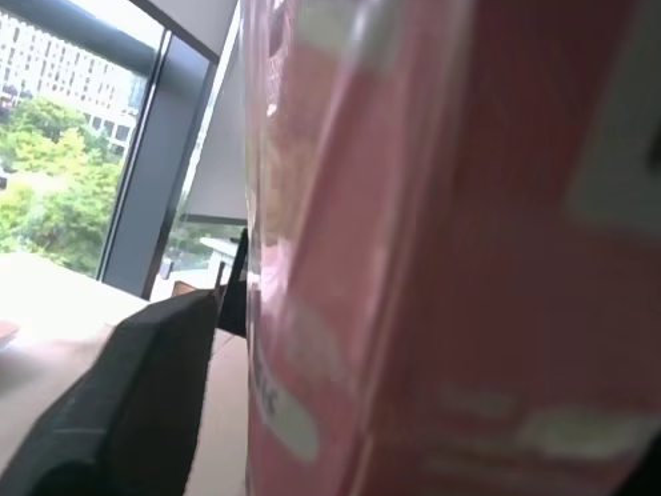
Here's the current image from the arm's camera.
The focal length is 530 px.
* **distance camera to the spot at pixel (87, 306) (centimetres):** 71
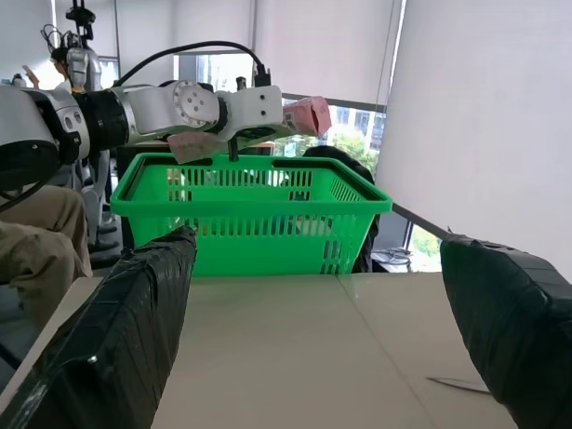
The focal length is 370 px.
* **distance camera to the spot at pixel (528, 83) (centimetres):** 83
